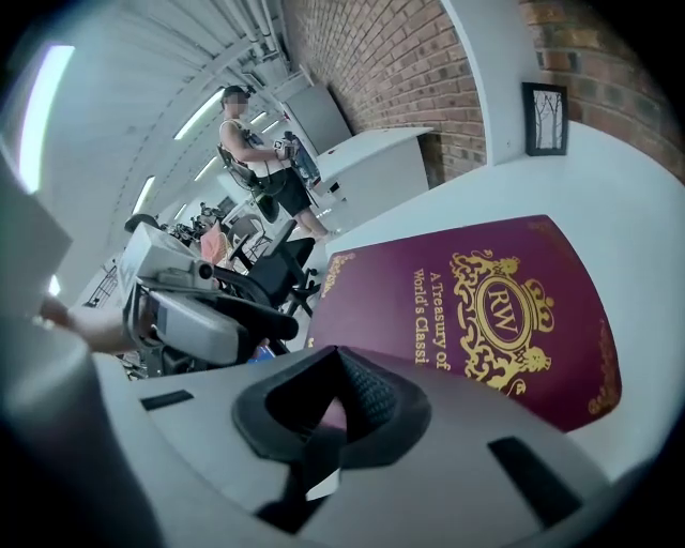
**Question:** What's the distance between point (368, 274) and point (321, 207) (millimeters)?
**Answer:** 2580 millimetres

**Question:** How much distance separates the camera from point (368, 274) (millimeters)?
**Answer:** 140 millimetres

**Question:** What's the depth of point (421, 261) in this frame (millimeters)?
**Answer:** 124 millimetres

